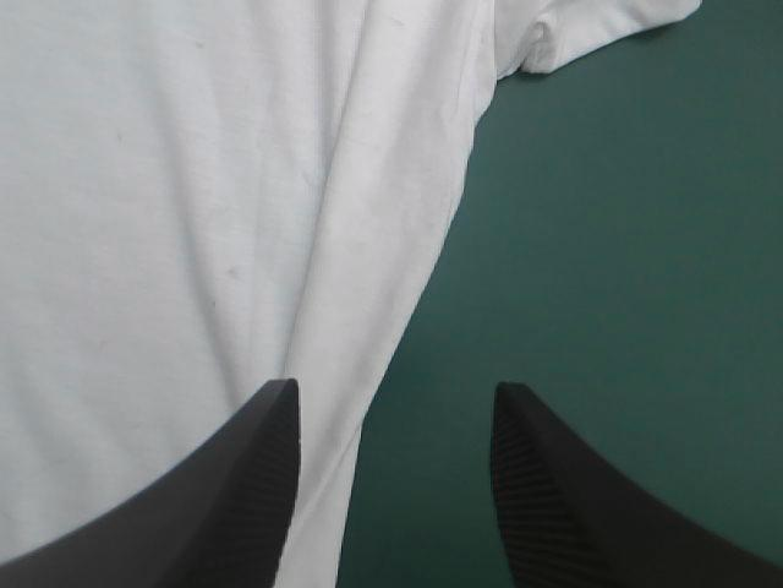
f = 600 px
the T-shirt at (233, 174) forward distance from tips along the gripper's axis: 0.146 metres.
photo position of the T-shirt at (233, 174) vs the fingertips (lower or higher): Higher.
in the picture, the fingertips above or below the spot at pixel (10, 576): Above.
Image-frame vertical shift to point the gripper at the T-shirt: Up.
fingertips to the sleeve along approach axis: 0.179 metres.
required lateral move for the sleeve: Right.
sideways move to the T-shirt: Left: 0.067 metres.
